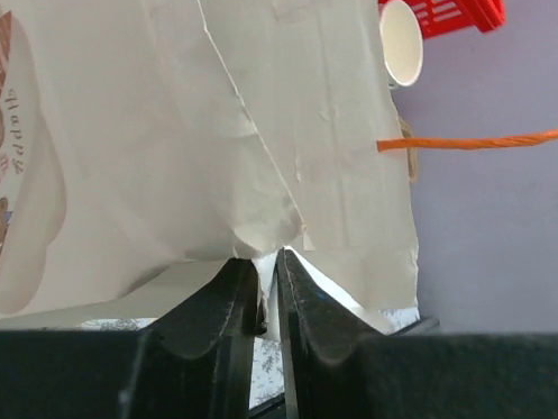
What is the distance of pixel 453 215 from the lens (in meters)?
0.769

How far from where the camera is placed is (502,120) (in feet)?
2.339

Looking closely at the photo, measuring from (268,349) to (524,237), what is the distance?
475 mm

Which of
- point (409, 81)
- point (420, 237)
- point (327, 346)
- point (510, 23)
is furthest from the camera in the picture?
point (420, 237)

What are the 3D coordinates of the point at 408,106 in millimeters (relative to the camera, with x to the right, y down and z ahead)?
(237, -190, 810)

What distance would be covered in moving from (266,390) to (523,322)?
18.78 inches

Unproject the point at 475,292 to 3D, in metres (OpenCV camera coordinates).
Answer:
(0.334, 0.141, 0.753)

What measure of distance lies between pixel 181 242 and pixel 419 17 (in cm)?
46.1

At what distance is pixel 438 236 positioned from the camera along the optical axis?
786mm

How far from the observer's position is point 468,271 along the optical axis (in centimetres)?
75.7

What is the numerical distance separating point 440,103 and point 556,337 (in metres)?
0.808

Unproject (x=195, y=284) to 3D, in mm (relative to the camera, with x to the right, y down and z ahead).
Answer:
(-28, 25, 149)

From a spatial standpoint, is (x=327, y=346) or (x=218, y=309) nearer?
(x=327, y=346)

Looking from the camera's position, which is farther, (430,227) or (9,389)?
(430,227)

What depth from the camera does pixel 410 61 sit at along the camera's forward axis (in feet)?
1.590

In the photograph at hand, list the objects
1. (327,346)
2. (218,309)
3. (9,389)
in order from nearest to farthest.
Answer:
(9,389), (327,346), (218,309)

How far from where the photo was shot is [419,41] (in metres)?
0.491

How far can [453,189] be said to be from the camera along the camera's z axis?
767 mm

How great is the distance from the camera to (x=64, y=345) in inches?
1.29

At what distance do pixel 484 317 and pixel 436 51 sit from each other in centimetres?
46.6

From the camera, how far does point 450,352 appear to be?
3.3 centimetres

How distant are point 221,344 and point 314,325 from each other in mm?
19

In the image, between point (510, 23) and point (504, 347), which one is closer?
point (504, 347)
